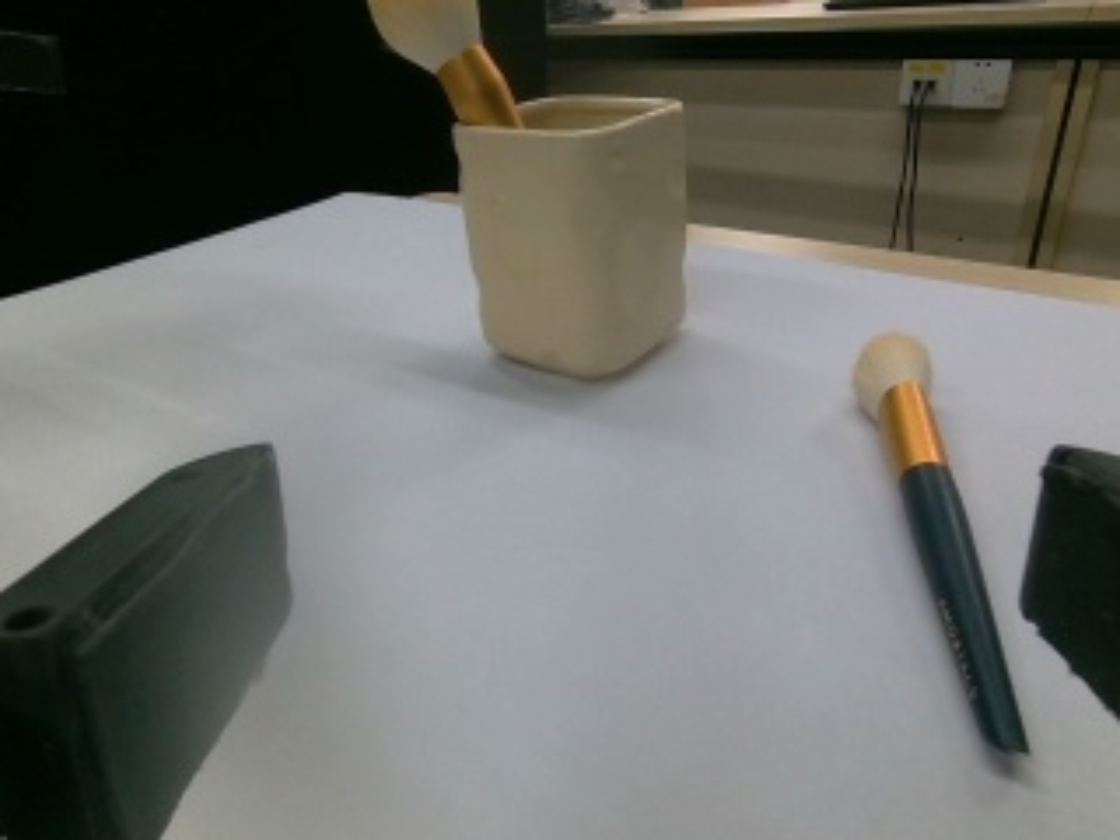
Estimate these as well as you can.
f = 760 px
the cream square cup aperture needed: 10 cm.
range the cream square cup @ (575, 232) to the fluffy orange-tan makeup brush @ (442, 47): 9 cm.
